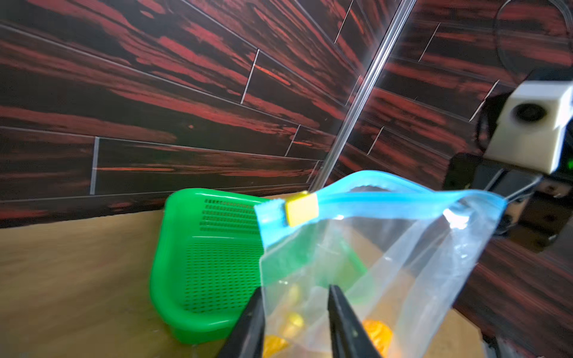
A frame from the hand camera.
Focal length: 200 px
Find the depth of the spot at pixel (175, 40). ~30.9 centimeters.
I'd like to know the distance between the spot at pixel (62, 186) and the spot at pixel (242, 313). ~41.1 centimeters.
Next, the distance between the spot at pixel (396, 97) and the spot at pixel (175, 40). ~70.9 centimeters.
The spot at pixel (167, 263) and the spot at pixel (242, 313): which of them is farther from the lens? The spot at pixel (167, 263).
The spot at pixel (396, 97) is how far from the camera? ~73.6 centimeters.
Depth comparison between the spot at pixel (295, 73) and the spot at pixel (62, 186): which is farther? The spot at pixel (295, 73).
